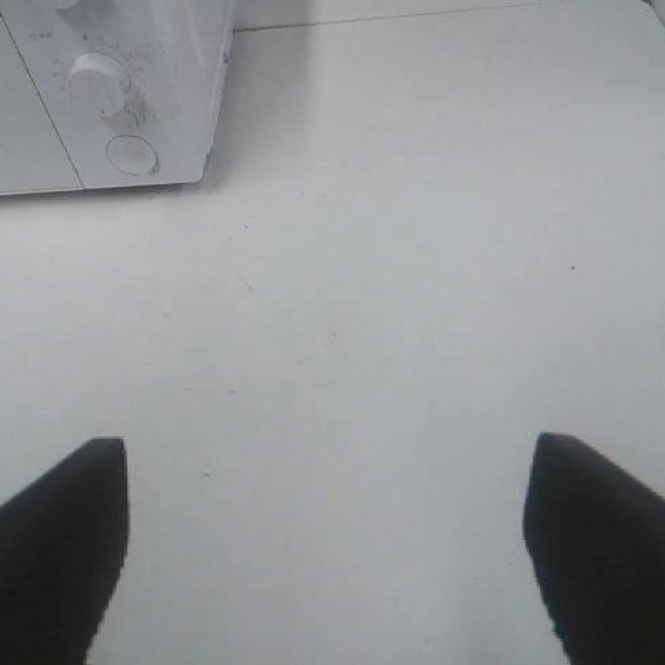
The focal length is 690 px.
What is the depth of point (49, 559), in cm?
8.8
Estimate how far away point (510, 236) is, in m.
0.49
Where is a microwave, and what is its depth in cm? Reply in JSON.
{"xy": [14, 96], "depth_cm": 46.8}
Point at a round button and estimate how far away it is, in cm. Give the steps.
Pixel: (130, 153)
Opposite edges: (107, 155), (157, 155)
Size in pixels = 157 - 107 = 50 px
Real size ≈ 3.6 cm
Depth = focal length · real size / size in pixels = 690 · 3.6 / 50 = 49.7 cm
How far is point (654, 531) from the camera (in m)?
0.09
